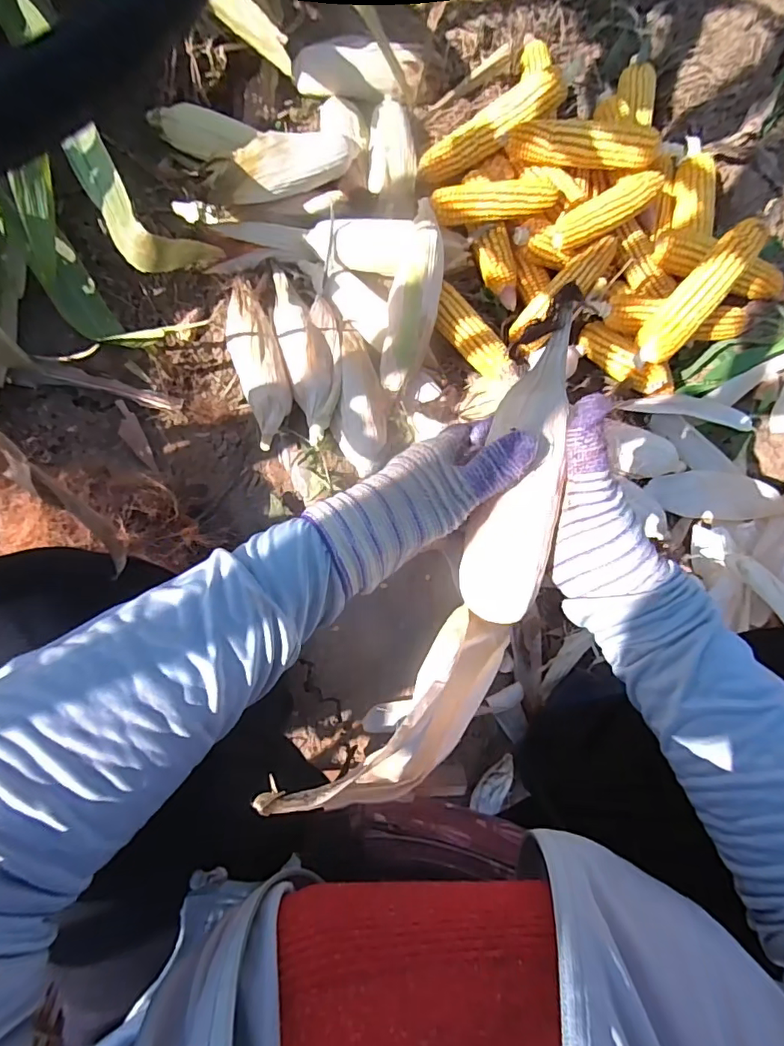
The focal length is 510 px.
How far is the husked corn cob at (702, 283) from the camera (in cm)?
63.0
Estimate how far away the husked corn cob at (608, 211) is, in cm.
67.2
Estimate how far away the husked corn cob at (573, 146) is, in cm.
68.7
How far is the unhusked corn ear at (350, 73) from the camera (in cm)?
75.2
